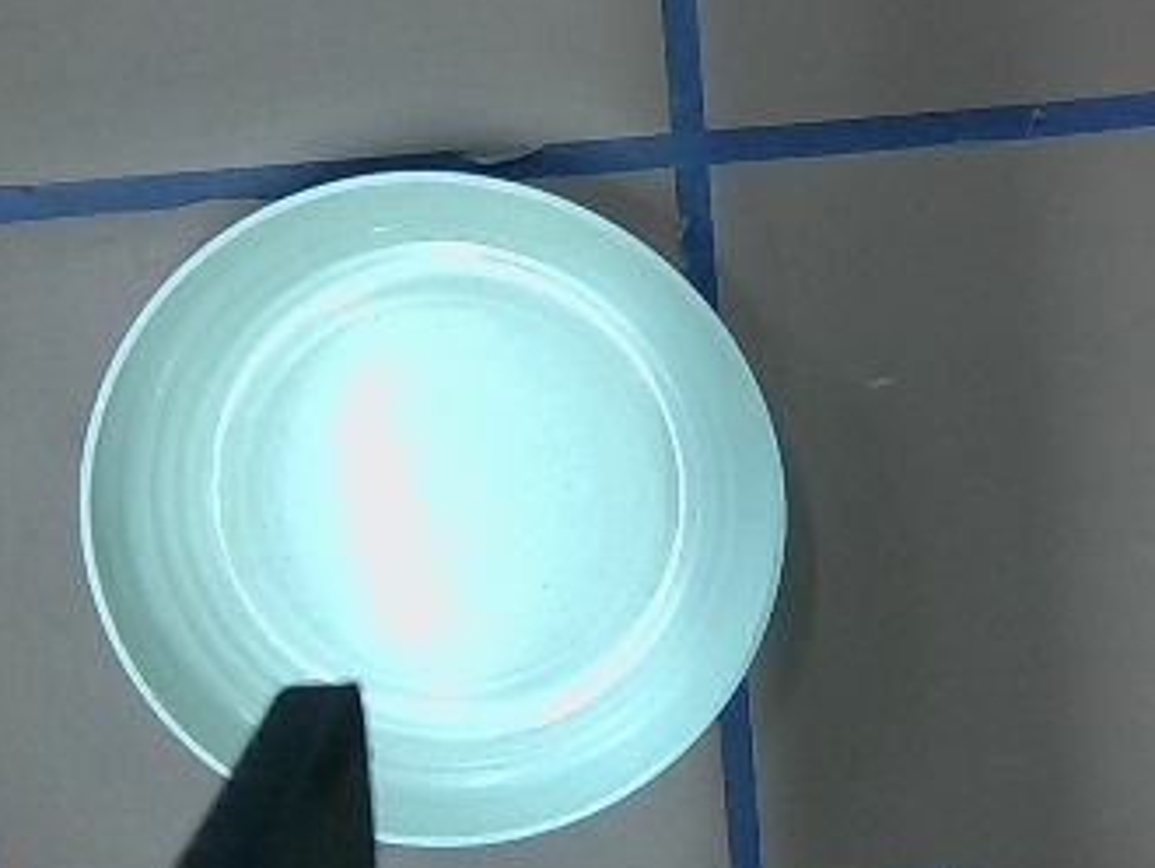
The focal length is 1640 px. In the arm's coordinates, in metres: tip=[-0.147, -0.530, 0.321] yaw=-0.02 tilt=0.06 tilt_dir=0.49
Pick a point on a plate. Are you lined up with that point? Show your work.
Plate: at (435, 453)
Going straight down, the gripper lands at: (742, 267)
Offset right in the picture ≈ -0.091 m
Offset up in the picture ≈ -0.053 m
Picture right, in the arm's axes = (cos(yaw), sin(yaw)) = (cos(-0.02), sin(-0.02)) = (1.000, -0.020)
Picture up, in the arm's axes = (-sin(yaw), cos(yaw)) = (0.020, 1.000)
Move = offset right × picture right + offset up × picture up = -0.091 × (1.000, -0.020) + (-0.053) × (0.020, 1.000) = (-0.092, -0.051) m
New position = tip + move = (-0.147, -0.530) + (-0.092, -0.051) = (-0.239, -0.581) m
Distance to move = √((-0.092)² + (-0.051)²) = 0.105 m
Lined up (within 0.02 m)? 0.105 ≥ 0.02, so no
